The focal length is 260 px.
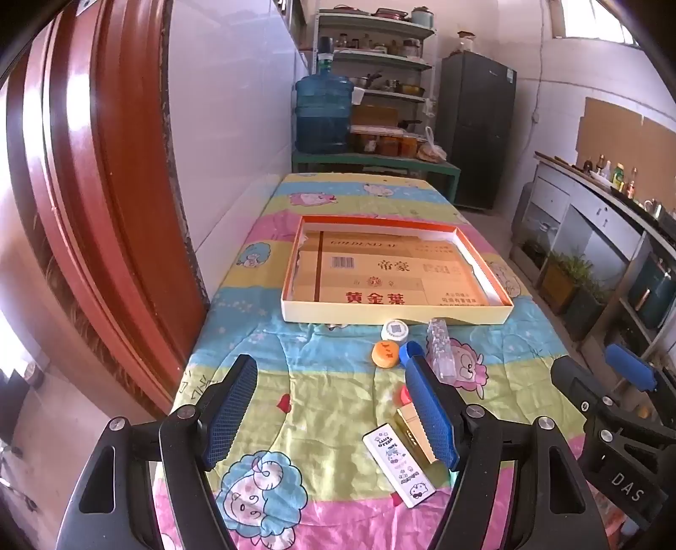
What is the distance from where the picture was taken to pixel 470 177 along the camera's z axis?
1.92 metres

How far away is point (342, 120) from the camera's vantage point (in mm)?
1012

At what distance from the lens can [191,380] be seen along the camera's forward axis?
0.23 metres

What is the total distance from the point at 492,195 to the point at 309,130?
1898mm

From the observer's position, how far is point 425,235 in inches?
18.44

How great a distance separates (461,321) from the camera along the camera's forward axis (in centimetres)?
30.0

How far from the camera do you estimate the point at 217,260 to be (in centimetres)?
33.7

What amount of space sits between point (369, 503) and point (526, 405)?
0.652 ft

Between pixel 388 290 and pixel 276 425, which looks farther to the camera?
pixel 388 290

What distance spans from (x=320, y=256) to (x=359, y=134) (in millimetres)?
962

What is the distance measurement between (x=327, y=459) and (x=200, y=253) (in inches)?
10.28

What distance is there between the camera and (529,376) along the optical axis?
238 mm

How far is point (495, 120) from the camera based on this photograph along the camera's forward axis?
5.078 ft

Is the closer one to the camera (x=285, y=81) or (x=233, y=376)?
(x=233, y=376)

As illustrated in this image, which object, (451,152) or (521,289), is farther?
(451,152)

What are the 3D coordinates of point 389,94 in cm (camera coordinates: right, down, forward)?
(45.8, -159.3, 165.3)

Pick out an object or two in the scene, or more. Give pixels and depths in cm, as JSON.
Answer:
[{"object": "gold box", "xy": [416, 438], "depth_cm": 18.2}]

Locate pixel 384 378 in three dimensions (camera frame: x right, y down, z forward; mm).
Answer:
(51, 89, 247)
